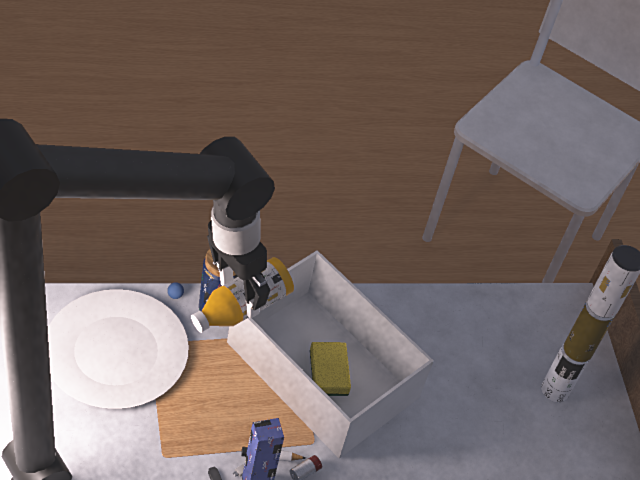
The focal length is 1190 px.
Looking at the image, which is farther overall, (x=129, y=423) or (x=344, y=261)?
(x=344, y=261)

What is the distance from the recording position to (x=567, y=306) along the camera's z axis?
7.629 feet

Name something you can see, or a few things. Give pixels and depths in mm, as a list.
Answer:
- plate (116, 348): 2108 mm
- sponge (330, 367): 2116 mm

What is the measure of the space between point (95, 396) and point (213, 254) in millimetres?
407

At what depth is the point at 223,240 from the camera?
165.9 centimetres

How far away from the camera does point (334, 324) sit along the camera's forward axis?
2211 mm

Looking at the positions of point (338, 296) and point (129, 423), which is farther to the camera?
point (338, 296)

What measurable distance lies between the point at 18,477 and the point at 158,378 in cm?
35.2

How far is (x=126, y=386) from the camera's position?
205.9 cm

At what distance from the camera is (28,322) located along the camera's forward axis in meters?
1.485

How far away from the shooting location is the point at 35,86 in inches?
145.98

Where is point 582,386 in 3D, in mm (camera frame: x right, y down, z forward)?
(487, 272, 2208)

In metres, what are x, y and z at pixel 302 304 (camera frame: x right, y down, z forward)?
(-0.033, 0.121, 2.230)

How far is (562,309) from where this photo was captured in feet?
7.608

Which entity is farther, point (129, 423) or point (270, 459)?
point (129, 423)

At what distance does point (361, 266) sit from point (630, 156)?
2.657 feet

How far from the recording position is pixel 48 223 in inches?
132.75

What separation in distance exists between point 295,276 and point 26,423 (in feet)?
2.112
